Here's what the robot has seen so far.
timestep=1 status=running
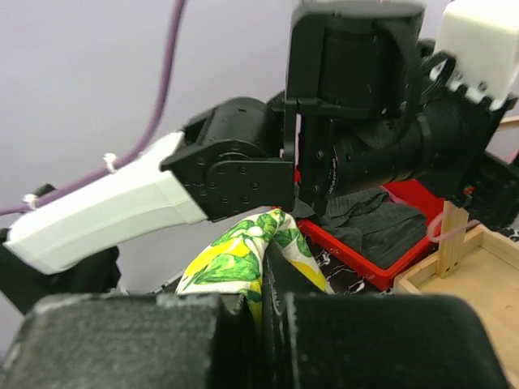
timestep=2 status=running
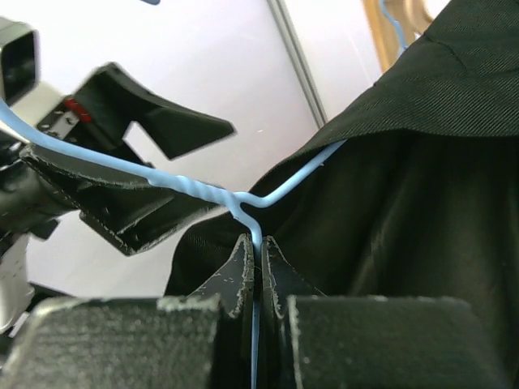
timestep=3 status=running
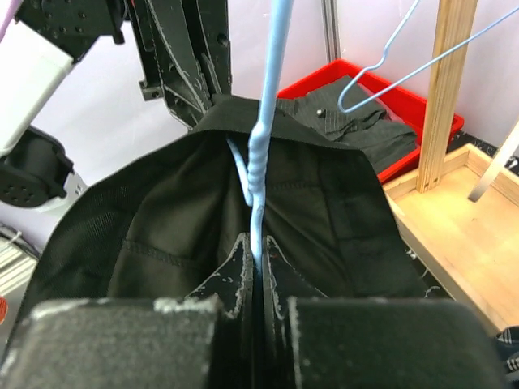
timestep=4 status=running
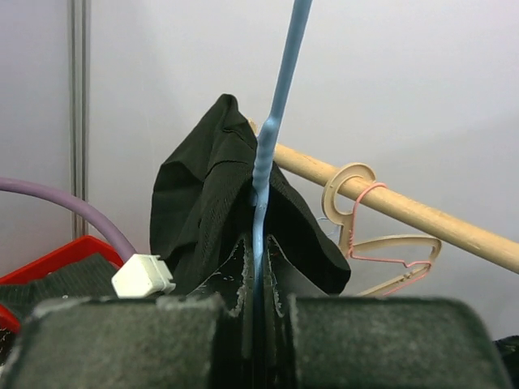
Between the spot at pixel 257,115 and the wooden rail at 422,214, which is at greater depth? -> The spot at pixel 257,115 is farther.
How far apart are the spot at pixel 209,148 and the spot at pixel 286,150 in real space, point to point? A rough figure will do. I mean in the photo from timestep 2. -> About 10 inches apart.
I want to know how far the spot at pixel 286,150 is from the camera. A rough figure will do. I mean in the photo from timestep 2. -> It's about 39 inches away.
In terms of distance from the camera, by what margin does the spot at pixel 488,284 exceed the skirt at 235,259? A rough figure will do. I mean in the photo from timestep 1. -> Approximately 20 inches.
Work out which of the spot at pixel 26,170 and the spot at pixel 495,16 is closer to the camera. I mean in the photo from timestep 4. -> The spot at pixel 495,16 is nearer.
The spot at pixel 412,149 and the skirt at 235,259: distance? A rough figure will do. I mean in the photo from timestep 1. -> Close to 6 inches.
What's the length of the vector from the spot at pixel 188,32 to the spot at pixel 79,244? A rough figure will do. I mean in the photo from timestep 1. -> Roughly 22 inches in a straight line.
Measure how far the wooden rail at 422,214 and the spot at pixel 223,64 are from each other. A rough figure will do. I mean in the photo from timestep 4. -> That's roughly 19 inches.
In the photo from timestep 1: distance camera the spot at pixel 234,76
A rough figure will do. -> Looks like 30 inches.
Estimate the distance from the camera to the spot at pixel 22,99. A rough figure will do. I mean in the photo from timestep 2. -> It's roughly 9 inches from the lens.
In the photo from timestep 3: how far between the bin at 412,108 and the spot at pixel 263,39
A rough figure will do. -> ~17 inches
